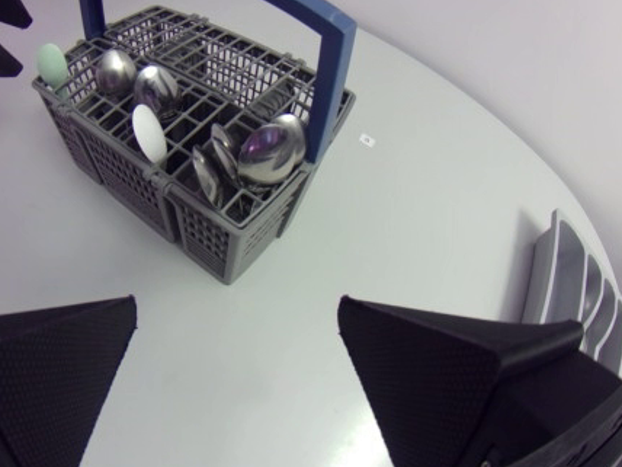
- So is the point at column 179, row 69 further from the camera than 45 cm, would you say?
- no
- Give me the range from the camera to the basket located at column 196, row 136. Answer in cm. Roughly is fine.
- 18 cm
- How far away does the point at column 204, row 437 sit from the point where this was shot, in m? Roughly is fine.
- 0.21 m
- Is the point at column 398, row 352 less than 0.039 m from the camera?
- no
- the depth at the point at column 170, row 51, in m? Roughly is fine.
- 0.21 m
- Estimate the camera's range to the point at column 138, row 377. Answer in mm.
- 218 mm
